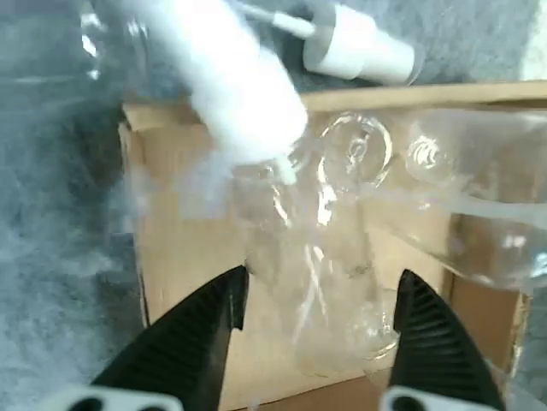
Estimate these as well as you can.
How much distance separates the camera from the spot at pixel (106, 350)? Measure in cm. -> 15.7 cm
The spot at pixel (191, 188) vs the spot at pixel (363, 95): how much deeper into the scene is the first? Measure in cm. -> 3.1 cm
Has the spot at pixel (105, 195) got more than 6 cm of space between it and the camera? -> Yes
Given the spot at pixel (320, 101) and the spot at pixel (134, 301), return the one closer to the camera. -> The spot at pixel (320, 101)
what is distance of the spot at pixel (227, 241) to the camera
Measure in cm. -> 15.9 cm
